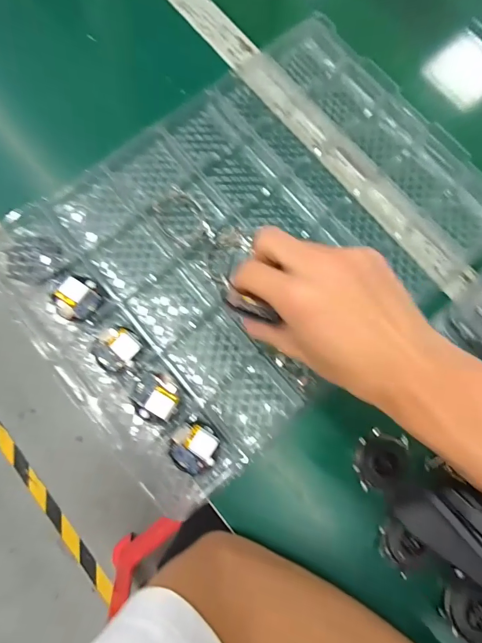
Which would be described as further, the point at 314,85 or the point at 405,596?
the point at 314,85

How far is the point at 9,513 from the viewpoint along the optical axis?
0.928 m

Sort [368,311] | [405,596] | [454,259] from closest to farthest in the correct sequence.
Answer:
[368,311] < [405,596] < [454,259]

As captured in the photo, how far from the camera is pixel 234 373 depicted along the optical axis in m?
0.320

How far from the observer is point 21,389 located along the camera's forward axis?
995 mm

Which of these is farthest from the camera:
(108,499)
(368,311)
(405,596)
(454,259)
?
(108,499)

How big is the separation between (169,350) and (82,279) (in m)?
0.104

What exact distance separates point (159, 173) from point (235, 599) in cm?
36.5

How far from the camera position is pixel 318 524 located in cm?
31.4

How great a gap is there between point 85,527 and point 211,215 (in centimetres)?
96.8

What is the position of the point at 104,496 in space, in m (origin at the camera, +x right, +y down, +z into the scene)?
(-0.386, 0.493, 0.917)

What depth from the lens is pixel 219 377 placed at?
1.035ft

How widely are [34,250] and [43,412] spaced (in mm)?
885

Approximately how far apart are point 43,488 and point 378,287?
3.589 feet

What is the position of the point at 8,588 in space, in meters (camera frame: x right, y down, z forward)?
(-0.670, 0.769, 0.897)

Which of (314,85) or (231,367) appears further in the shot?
(314,85)

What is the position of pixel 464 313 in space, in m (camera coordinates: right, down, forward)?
(0.200, -0.006, 0.343)

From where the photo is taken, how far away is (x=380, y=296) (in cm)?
20.0

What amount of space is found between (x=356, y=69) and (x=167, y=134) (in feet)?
0.719

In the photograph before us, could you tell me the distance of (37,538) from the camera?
3.159 feet

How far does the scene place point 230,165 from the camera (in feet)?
1.221

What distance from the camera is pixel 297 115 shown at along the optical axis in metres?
0.394

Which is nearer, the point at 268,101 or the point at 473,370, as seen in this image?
the point at 473,370
